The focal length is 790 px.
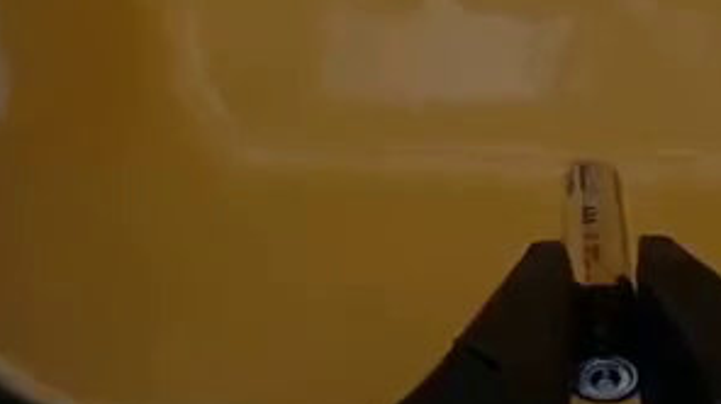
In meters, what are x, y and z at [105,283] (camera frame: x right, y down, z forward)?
(-0.048, 0.015, 0.164)

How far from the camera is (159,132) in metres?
0.198

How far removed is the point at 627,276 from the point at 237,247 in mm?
109

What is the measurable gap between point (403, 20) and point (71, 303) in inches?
3.62

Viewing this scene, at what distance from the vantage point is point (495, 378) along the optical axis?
0.068 m

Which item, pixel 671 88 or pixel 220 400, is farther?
pixel 671 88

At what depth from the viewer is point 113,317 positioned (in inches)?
6.32

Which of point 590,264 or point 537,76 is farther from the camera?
point 537,76

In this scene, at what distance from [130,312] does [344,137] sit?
67 millimetres

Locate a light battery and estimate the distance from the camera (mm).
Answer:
[593,215], 103 mm

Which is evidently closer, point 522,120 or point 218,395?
point 218,395

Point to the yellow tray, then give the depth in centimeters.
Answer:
(88, 186), 17.2 centimeters

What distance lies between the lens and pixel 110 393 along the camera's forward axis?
0.152m

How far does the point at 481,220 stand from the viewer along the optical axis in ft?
0.613

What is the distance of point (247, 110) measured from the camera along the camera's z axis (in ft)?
0.671

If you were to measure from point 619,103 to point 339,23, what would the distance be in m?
0.071

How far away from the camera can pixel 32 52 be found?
0.161m

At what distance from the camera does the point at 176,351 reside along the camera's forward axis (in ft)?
0.521

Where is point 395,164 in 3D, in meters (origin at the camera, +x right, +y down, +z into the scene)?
(0.009, -0.010, 0.201)
